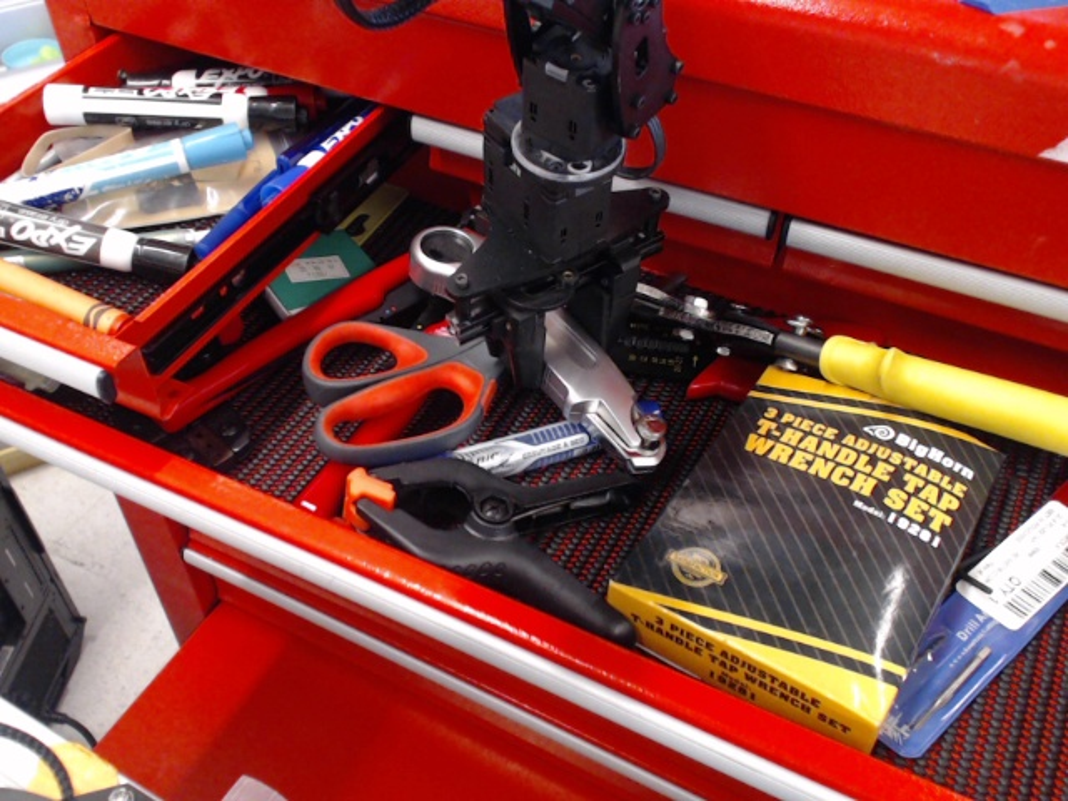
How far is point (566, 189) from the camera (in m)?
0.345
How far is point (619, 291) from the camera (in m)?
0.413
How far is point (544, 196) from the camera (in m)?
0.356
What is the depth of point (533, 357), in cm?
41.1
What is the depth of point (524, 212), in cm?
37.5
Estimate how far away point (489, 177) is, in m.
0.387
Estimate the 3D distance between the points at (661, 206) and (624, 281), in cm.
3.3
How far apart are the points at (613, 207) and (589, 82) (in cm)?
8.6
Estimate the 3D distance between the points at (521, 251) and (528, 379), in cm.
6.1
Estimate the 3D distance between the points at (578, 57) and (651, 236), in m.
0.107
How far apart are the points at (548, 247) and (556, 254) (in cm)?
0.5
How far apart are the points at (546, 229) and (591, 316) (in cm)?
7.9
